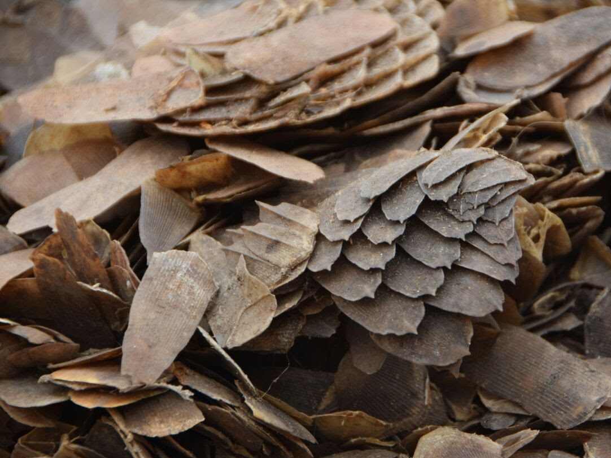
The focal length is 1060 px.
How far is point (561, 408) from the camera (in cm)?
34.5
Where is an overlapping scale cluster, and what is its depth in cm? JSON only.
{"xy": [420, 248], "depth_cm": 33.6}
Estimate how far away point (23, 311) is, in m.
0.350
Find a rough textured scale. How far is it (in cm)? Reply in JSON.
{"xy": [534, 366], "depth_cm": 35.5}
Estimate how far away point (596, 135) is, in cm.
39.5
